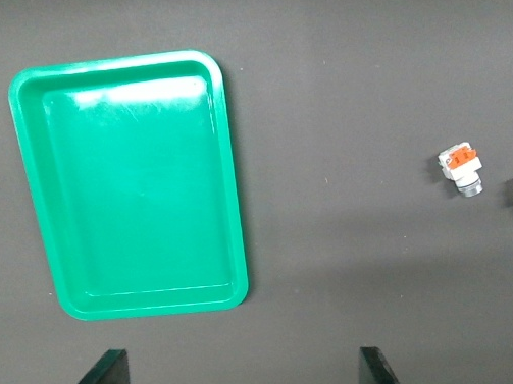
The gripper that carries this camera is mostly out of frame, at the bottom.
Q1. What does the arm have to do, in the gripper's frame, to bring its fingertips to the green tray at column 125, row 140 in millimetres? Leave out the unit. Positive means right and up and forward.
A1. [-179, 143, 364]

